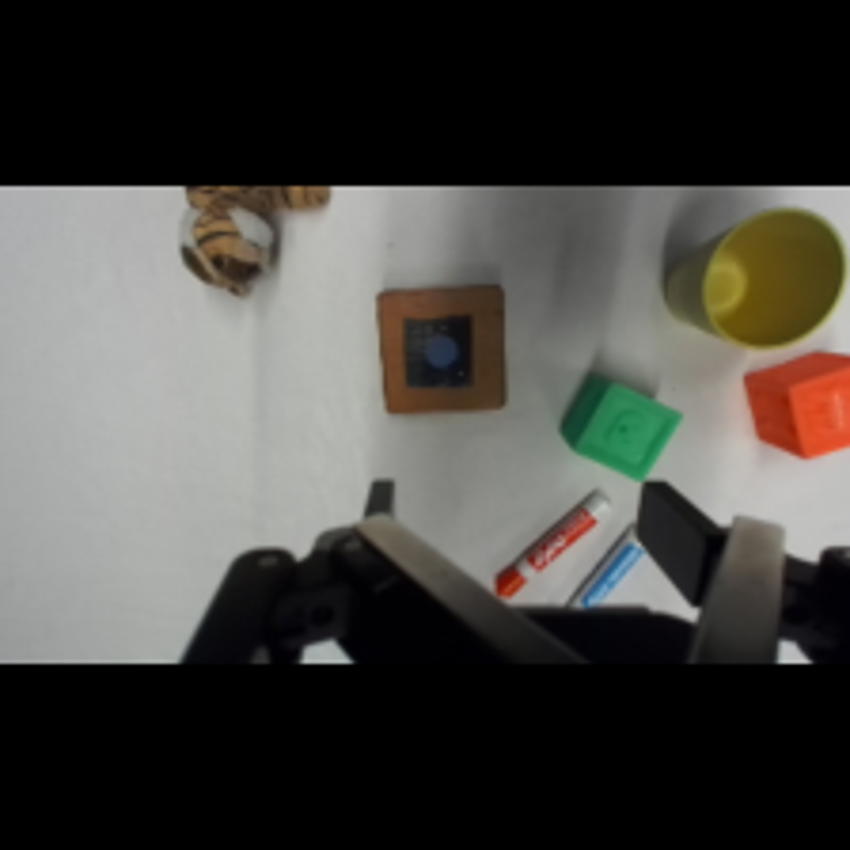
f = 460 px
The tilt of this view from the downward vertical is 13 degrees.
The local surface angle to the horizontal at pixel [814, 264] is 86 degrees.
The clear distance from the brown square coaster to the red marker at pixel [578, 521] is 11.2 centimeters.
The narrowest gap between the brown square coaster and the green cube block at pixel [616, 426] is 4.9 centimeters.
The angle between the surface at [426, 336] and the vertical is 89 degrees.
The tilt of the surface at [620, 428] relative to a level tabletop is 2 degrees.
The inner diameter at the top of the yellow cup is 7.7 centimeters.
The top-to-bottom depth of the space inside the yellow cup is 7.5 centimeters.
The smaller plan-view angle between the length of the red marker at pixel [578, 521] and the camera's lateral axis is 46 degrees.
